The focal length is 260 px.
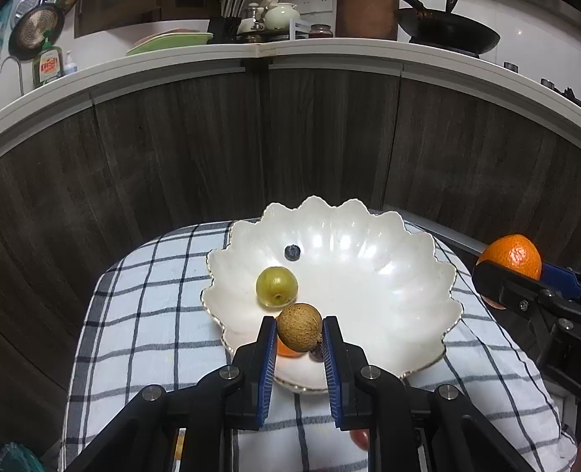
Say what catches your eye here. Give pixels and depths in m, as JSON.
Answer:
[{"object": "white scalloped bowl", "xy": [386, 275], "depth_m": 0.335}, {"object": "blueberry", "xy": [293, 251], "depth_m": 0.363}, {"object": "checked cloth", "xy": [133, 308], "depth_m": 0.297}, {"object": "green fruit", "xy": [277, 287], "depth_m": 0.278}, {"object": "small brown round fruit", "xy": [299, 328], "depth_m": 0.109}]

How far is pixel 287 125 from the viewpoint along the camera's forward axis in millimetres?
653

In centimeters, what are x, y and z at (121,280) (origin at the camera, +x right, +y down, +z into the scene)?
(-26.6, 6.4, 33.8)

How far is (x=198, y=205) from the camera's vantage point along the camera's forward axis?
635 mm

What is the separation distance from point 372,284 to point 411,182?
32.1 cm

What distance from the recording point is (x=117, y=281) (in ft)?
1.10

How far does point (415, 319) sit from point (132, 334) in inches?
13.69

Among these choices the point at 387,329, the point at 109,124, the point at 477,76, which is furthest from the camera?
the point at 109,124

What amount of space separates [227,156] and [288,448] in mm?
652

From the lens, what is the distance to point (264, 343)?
0.316ft

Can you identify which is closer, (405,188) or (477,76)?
(477,76)

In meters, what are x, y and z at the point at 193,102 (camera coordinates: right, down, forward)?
(-0.221, -0.308, 0.504)

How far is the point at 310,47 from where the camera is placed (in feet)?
1.56

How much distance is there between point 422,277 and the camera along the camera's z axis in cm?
29.5

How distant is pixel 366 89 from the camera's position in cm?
48.1

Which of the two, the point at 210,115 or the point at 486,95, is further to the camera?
the point at 210,115

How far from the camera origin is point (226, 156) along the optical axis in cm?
65.4

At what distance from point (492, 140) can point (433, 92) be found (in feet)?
0.50
